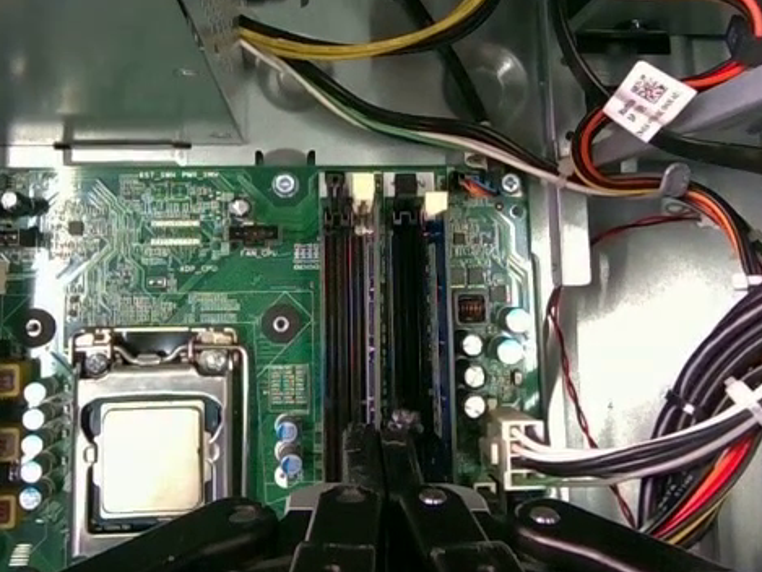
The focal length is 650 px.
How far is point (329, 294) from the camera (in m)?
0.198
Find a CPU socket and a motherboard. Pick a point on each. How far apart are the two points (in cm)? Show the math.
CPU socket: pixel (163, 394), depth ≈ 19.1 cm
Motherboard: pixel (72, 356), depth ≈ 19.2 cm
Offset in the image plane ≈ 3.0 cm
Depth offset = 19.2 - 19.1 = 0.1 cm
Straight-line distance = √(offset in the image plane² + depth offset²) = √(3.0² + 0.1²) = 3.0 cm
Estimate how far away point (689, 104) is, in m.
0.141
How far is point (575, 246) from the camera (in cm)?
21.4
